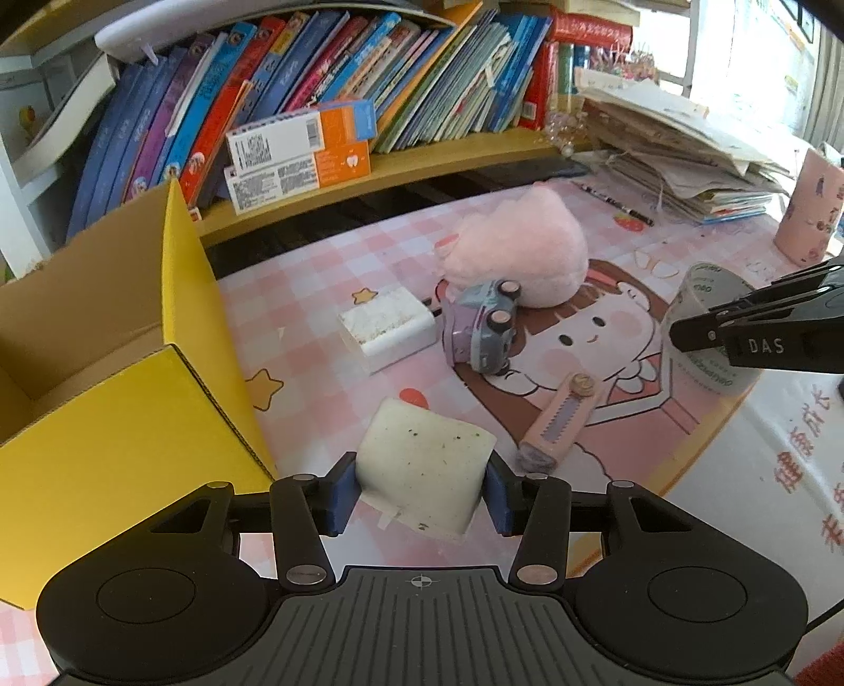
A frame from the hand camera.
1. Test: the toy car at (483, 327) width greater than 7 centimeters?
No
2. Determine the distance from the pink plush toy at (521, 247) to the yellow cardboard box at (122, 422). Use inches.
It's about 9.1 inches.
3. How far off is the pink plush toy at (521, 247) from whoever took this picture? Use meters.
That's 0.237 meters.
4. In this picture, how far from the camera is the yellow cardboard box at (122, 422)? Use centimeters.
I'd say 10.5 centimeters.
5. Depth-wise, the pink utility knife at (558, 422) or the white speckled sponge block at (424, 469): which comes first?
It looks like the white speckled sponge block is nearer.
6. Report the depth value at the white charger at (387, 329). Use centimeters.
23.5 centimeters.
